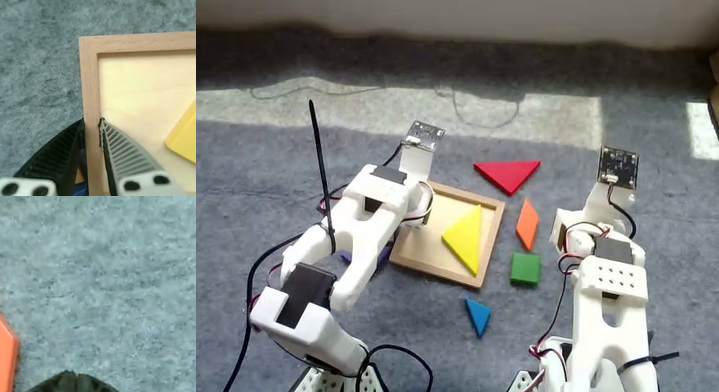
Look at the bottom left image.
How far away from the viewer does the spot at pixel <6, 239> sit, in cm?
Approximately 18.2 centimetres.
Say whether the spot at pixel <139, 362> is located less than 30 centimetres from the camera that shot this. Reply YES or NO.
YES.
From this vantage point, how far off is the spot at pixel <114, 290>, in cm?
Approximately 17.6 centimetres.
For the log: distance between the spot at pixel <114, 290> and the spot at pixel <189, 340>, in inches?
Approximately 1.5 inches.
